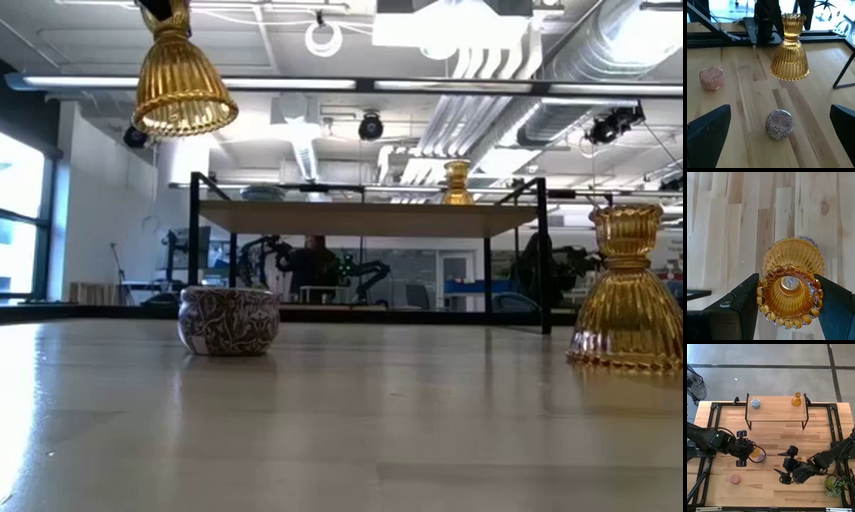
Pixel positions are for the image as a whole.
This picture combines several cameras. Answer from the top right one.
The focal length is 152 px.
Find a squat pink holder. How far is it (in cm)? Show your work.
Location: (712, 79)
Opposite edges: (711, 67), (711, 90)
Size in the image = 90 - 67 = 23 px
True size ≈ 6.2 cm
Distance from the camera = focal length * true size / size in the image = 152 * 6.2 / 23 = 41.0 cm
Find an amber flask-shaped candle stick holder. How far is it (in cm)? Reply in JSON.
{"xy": [789, 46], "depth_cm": 23.4}
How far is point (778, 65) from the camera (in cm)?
24.4
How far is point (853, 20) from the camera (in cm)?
292.4
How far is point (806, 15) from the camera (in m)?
0.220
